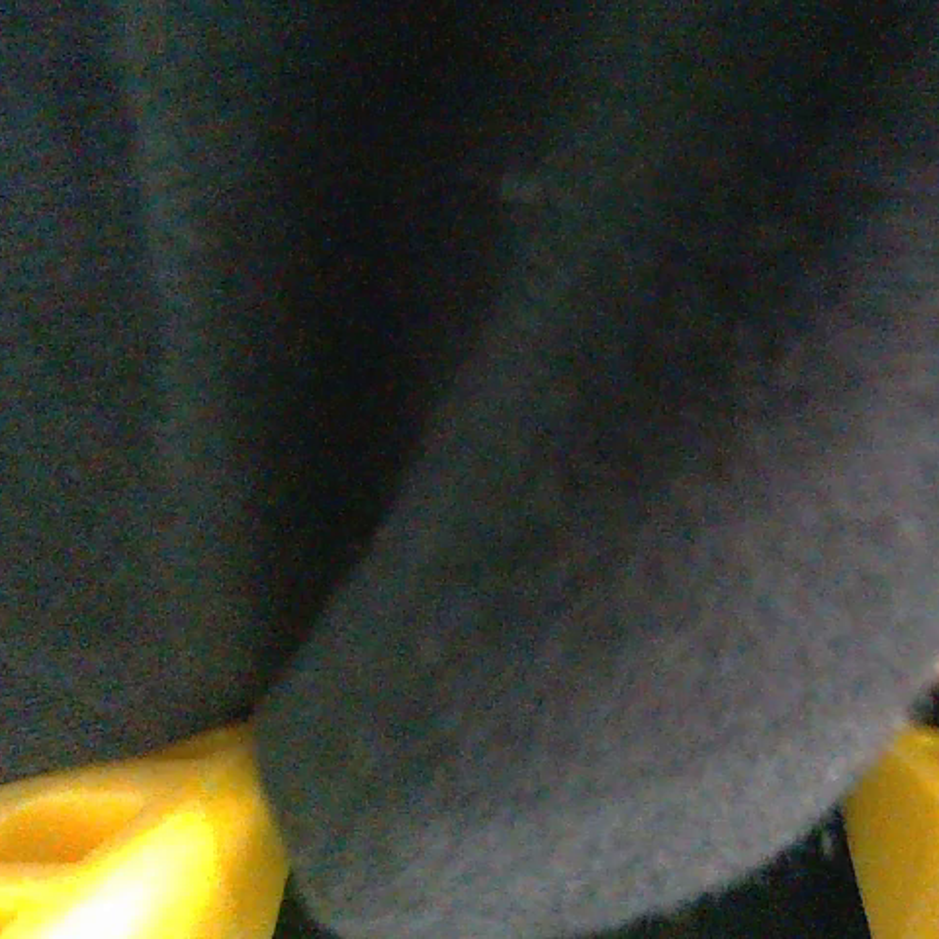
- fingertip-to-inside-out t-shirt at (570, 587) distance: 4.1 cm
